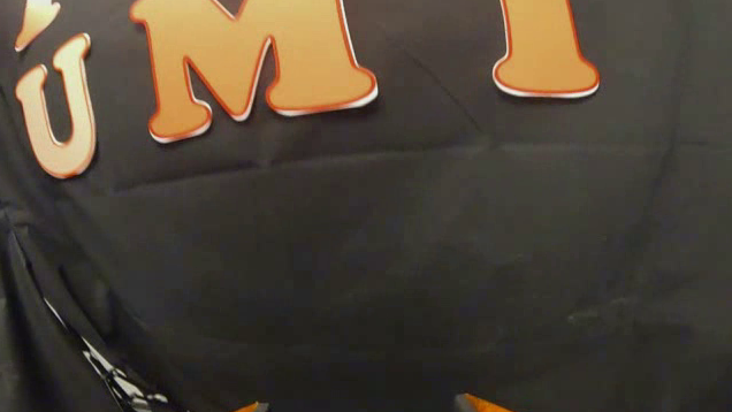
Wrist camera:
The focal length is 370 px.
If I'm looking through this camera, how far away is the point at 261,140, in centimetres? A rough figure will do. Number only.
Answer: 54
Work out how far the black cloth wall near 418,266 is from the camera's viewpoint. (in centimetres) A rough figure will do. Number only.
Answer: 58
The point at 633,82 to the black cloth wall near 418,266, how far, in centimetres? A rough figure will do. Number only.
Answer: 52
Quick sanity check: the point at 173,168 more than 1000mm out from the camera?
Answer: no
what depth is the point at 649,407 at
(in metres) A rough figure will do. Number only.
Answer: 0.59
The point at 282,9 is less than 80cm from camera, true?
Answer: yes
